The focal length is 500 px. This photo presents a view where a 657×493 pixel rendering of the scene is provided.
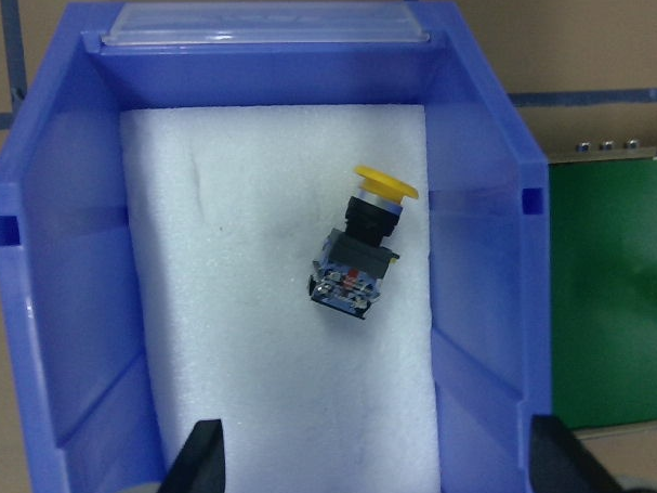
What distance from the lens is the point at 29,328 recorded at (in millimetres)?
175

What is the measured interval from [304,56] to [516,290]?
0.497ft

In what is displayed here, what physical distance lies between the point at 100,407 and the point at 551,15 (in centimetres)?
34.8

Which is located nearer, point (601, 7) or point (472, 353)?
point (472, 353)

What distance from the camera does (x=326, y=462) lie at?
11.89 inches

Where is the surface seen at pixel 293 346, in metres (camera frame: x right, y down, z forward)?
(-0.020, 0.058, 0.294)

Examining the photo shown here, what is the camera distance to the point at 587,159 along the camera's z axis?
0.263 metres

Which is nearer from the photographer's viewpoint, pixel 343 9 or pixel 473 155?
pixel 473 155

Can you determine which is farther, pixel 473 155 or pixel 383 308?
pixel 383 308

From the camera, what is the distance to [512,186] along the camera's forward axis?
19.6 cm

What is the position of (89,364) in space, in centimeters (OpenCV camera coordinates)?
(-10.2, 5.1, 21.6)

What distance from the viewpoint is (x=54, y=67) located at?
21.6cm

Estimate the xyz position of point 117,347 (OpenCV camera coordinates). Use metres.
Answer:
(-0.104, 0.050, 0.248)

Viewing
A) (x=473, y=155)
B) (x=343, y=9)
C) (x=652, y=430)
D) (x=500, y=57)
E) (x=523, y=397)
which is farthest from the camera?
(x=652, y=430)

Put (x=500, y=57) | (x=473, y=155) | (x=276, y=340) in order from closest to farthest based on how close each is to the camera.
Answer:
(x=473, y=155), (x=276, y=340), (x=500, y=57)

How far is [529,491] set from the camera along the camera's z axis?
7.86 inches

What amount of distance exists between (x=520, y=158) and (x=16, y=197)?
181 millimetres

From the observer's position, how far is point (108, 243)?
24.9cm

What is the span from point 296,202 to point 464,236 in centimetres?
9.7

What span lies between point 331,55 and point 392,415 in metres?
0.208

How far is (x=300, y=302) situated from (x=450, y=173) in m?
0.111

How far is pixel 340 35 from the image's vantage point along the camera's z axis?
0.250m

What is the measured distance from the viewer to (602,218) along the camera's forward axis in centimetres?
26.8
